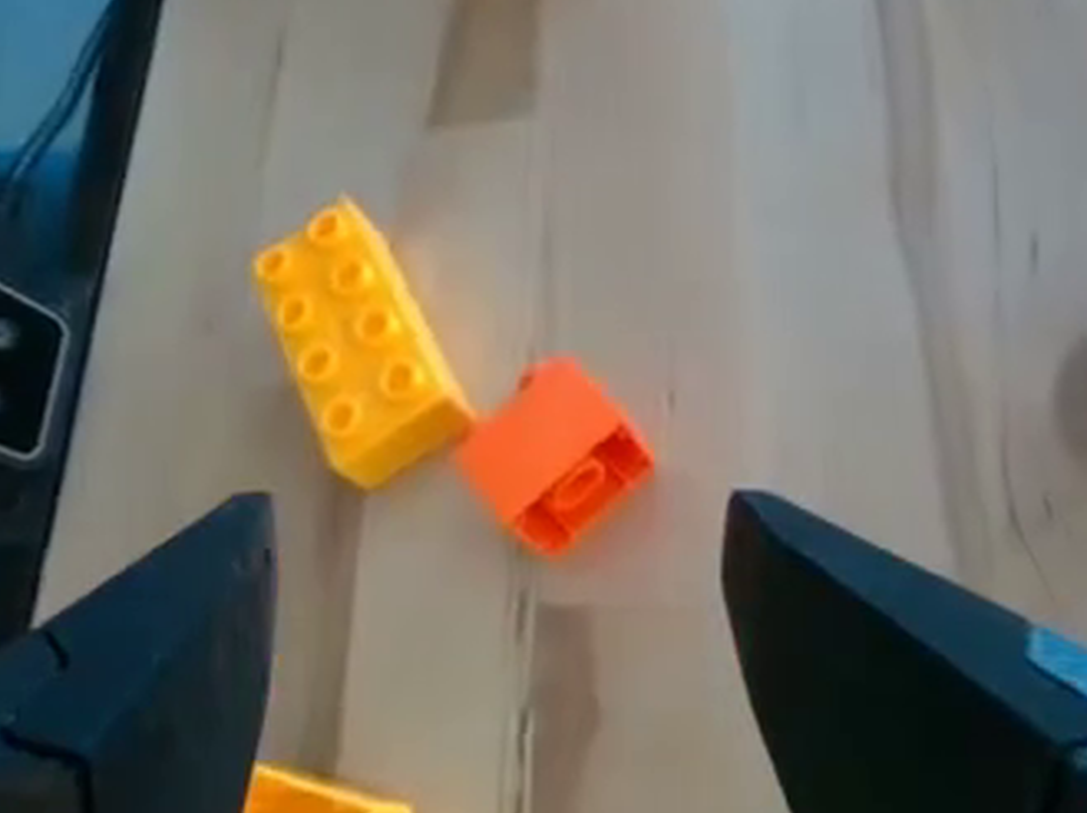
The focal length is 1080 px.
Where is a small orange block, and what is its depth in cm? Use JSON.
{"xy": [556, 461], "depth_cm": 20.9}
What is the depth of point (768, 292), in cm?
23.8
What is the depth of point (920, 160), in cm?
23.5
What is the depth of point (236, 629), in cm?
8.8
